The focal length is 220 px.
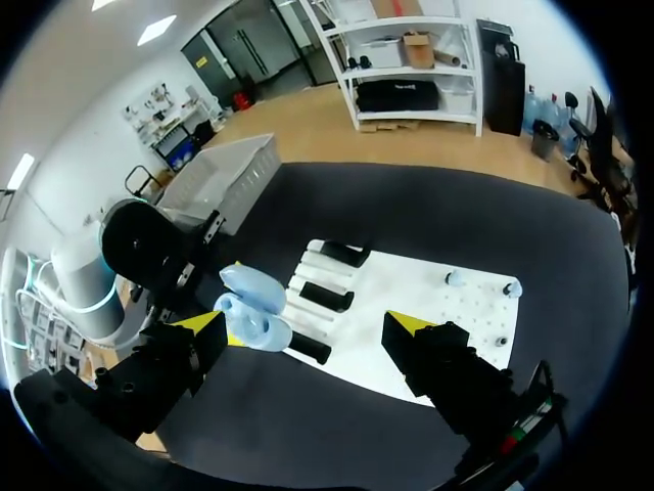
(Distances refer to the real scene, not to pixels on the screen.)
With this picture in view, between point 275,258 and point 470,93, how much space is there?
6.228ft

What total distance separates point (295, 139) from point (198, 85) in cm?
330.6

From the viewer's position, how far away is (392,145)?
5.058 ft

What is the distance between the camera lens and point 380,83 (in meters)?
1.509

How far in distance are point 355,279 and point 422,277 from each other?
8.3cm

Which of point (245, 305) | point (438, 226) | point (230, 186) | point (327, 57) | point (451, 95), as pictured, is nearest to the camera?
point (245, 305)

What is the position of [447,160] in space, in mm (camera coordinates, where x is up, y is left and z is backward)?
(563, -955, -1256)

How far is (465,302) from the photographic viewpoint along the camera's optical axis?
18.9 cm

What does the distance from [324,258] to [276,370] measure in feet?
0.536

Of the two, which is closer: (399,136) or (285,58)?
(399,136)

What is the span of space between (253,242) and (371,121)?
1.923m

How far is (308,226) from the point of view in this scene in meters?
0.346

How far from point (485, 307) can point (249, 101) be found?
15.598ft

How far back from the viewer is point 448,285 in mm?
208

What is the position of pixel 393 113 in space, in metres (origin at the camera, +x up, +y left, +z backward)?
(1.107, -0.710, -1.576)

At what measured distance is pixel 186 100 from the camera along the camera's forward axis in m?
3.137

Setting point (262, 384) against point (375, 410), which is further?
point (262, 384)

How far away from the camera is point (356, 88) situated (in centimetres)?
162.3

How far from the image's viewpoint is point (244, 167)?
382mm

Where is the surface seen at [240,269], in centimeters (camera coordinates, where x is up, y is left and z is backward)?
(-1.8, 4.3, -12.3)

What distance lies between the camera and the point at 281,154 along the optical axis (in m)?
2.053

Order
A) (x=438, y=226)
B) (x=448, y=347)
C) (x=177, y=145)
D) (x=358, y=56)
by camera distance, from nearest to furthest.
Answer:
(x=448, y=347)
(x=438, y=226)
(x=358, y=56)
(x=177, y=145)

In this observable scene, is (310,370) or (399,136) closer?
(310,370)
